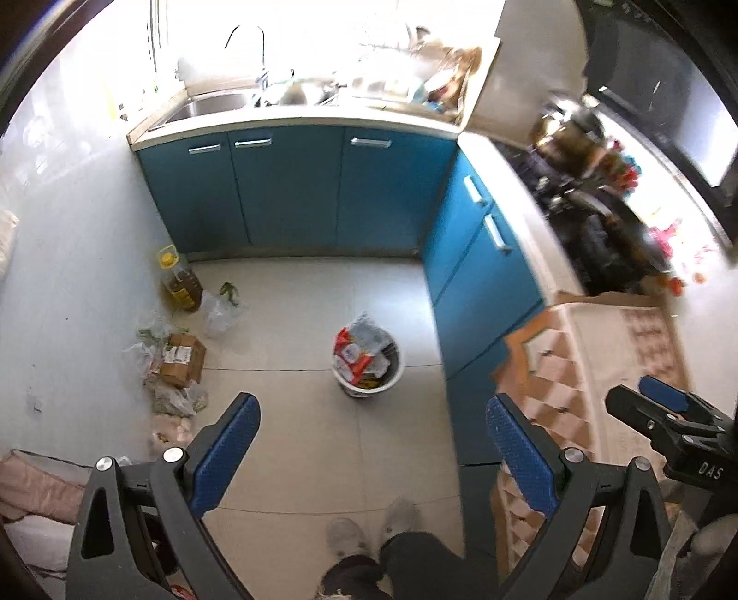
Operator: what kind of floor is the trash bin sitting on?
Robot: It's on a pale tiled floor.
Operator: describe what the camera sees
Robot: A wide-angle view down into a small kitchen with blue cabinets, a sink under a bright window, a stove with pans on the right, a full bin on the floor, and black gripper fingers with blue pads in the foreground.
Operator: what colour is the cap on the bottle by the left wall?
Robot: Yellow
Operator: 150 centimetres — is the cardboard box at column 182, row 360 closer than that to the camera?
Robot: Yes
